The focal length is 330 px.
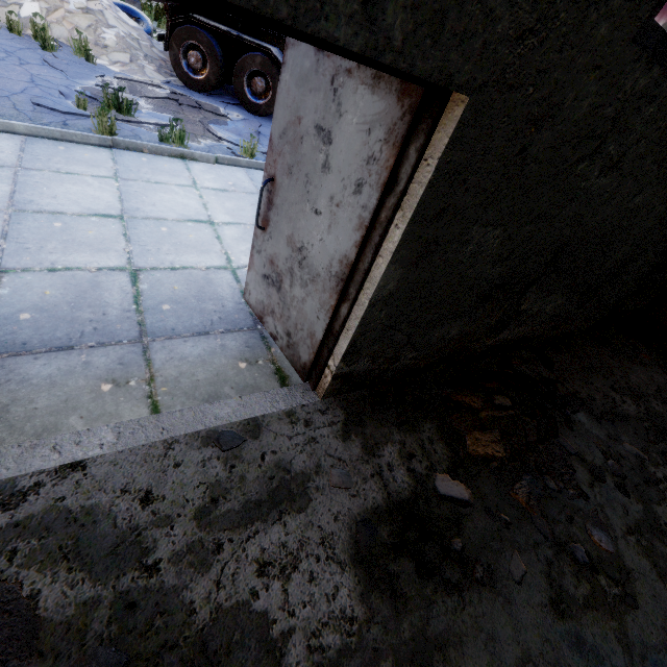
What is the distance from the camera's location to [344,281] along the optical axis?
2174mm

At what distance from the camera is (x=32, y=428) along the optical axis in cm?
209

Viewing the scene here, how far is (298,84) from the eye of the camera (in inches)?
81.5

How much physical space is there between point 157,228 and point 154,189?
40.5 inches

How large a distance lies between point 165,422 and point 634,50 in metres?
3.30

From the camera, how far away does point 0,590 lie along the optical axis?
4.93 feet

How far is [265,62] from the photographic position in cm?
788

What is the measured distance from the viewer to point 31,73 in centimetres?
612

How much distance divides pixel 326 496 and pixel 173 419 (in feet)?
3.86

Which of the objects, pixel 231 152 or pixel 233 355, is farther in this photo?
pixel 231 152

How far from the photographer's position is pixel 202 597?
5.58 feet

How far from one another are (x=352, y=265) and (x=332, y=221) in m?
0.31

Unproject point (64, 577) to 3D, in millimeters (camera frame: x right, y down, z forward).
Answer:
(-1291, 1171, 1599)

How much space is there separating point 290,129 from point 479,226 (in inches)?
54.9

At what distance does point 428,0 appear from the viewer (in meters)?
1.06

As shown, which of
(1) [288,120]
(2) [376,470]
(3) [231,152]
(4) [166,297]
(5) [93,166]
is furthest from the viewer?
(3) [231,152]

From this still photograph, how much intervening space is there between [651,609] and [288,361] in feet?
10.8

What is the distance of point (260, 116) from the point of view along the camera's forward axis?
28.3ft

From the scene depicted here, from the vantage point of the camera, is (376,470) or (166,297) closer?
(376,470)

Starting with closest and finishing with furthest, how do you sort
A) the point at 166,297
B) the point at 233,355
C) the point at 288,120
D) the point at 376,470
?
the point at 288,120 < the point at 376,470 < the point at 233,355 < the point at 166,297

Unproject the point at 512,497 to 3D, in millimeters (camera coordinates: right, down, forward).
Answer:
(1451, 1332, 2707)

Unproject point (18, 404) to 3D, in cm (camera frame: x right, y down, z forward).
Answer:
(-204, 46, 216)

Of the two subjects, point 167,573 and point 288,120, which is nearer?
point 167,573
